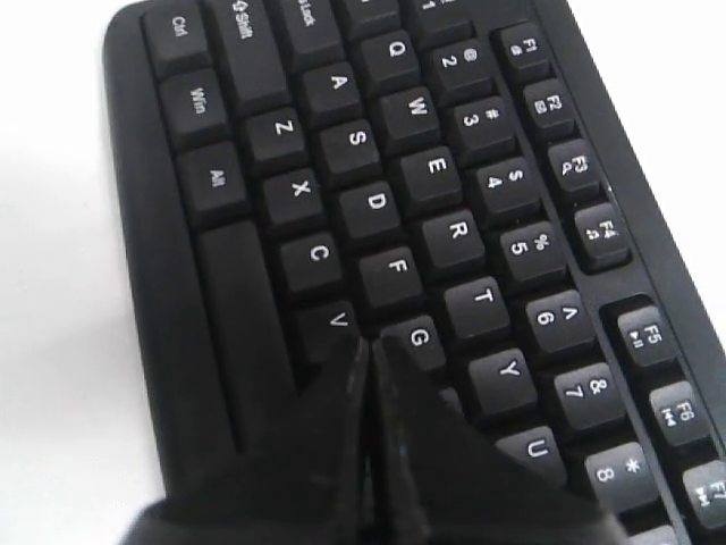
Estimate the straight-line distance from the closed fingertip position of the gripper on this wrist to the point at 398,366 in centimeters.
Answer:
2.4

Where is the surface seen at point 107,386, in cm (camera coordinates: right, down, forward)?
(-7.2, 3.9, 15.9)

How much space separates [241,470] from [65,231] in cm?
13.3

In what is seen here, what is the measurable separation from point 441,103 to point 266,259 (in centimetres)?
6.7

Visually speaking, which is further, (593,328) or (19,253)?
(19,253)

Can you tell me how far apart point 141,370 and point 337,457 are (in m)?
0.109

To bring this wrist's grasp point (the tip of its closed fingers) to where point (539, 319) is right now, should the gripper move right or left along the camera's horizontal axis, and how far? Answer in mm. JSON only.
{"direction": "right", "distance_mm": 44}

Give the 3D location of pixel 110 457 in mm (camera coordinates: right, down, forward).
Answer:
(-69, 57, 154)

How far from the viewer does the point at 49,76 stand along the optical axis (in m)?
0.183

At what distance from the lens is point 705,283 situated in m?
0.169

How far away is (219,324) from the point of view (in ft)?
0.482

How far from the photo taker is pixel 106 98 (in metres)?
0.181

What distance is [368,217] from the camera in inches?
5.94

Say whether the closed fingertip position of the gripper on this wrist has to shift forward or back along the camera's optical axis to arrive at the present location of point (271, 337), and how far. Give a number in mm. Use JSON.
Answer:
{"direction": "forward", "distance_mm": 24}

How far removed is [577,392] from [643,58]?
4.57 inches

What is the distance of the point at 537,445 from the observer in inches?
5.34

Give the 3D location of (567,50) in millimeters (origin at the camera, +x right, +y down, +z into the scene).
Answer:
(60, -58, 165)

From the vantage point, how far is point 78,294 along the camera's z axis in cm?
16.5

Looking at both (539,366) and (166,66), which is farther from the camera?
(166,66)

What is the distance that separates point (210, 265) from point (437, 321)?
0.062 meters

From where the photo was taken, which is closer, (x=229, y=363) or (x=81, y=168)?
(x=229, y=363)

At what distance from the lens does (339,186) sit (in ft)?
0.508

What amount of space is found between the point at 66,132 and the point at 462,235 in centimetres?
12.8

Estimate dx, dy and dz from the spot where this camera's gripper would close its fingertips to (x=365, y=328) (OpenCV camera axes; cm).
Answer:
(-0.1, -1.3, 2.5)

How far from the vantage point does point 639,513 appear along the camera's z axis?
0.132 m
